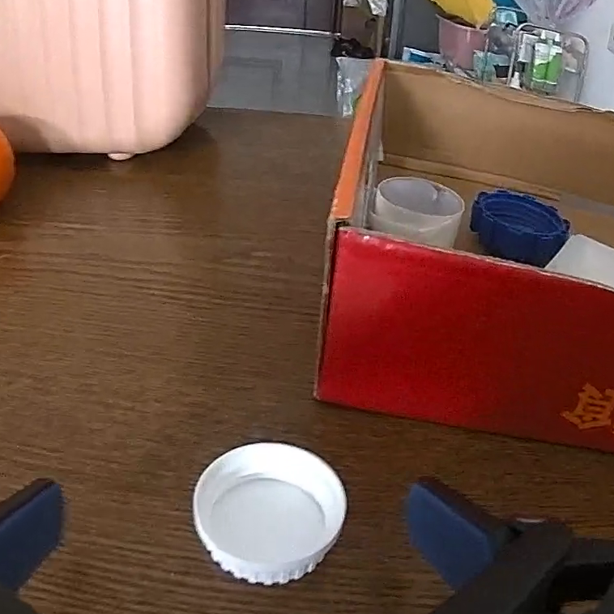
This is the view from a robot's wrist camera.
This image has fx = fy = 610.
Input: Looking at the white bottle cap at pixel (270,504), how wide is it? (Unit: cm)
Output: Approximately 4.0 centimetres.
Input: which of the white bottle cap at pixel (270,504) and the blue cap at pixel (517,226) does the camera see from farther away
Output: The blue cap.
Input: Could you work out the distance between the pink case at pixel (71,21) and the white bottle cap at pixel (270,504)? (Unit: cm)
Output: Approximately 27.5 centimetres.
